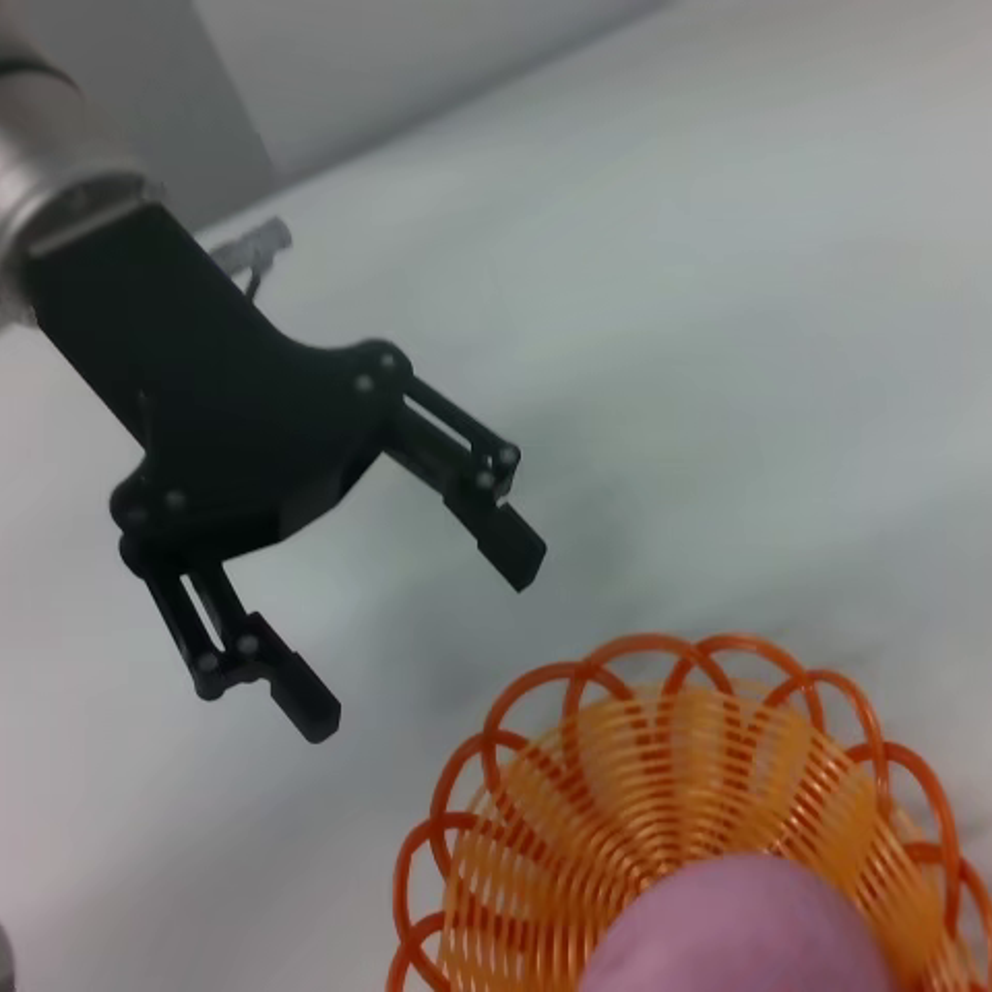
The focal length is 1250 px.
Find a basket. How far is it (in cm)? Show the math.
Location: (674, 773)
Endpoints: (430, 813), (951, 813)
Span in pixels = 951 - 430 = 521 px
True span ≈ 11.9 cm
Depth = focal length × true span / span in pixels = 1250 × 11.9 / 521 = 28.6 cm
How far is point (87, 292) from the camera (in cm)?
32.6
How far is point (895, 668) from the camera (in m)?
0.338
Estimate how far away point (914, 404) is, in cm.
41.1
